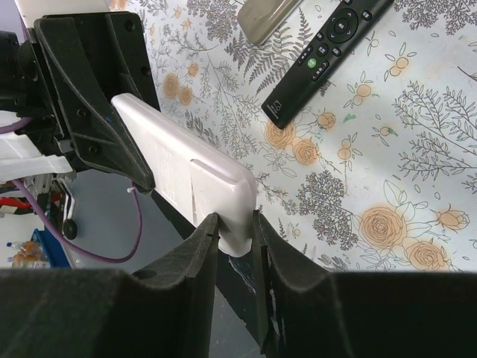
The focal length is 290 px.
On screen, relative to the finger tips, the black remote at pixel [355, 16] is higher.
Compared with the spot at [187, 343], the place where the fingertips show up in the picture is higher.
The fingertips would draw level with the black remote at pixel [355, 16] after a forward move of 7.7 inches.
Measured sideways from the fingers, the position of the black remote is 4.1 inches to the right.
